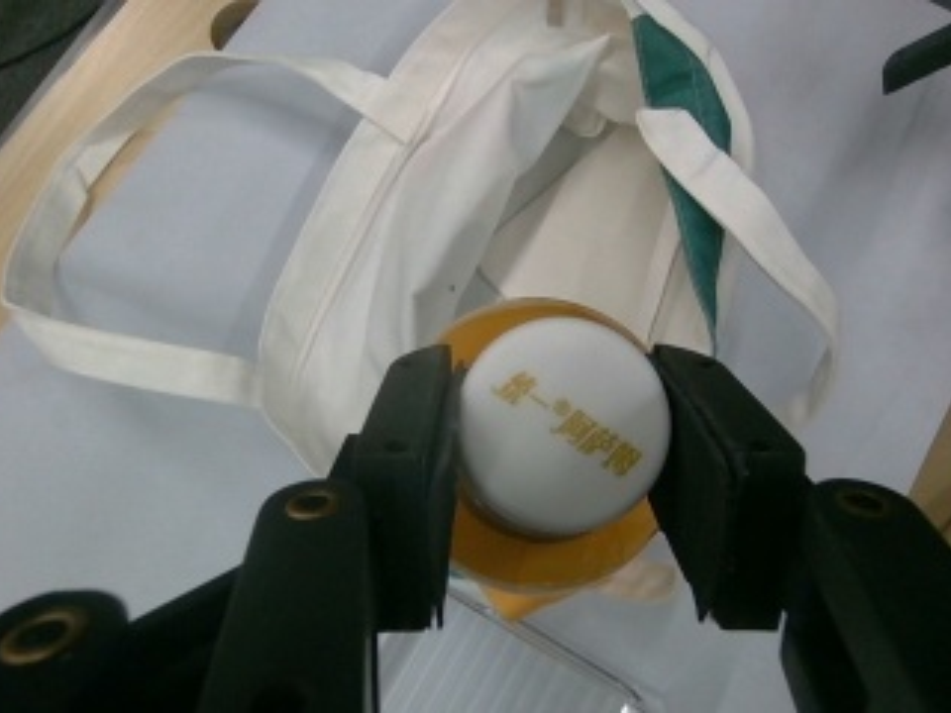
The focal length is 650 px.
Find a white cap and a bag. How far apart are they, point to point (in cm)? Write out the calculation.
White cap: at (563, 393), depth ≈ 9.2 cm
Bag: at (497, 197), depth ≈ 31.6 cm
Gap across the image ≈ 8.4 cm
Depth gap = 31.6 - 9.2 = 22.4 cm
Total distance = √(gap across the image² + depth gap²) = √(8.4² + 22.4²) = 23.9 cm
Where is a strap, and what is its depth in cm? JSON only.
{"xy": [102, 355], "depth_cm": 30.1}
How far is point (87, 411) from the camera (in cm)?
36.8
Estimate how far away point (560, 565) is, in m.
0.100
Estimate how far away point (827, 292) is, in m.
0.291
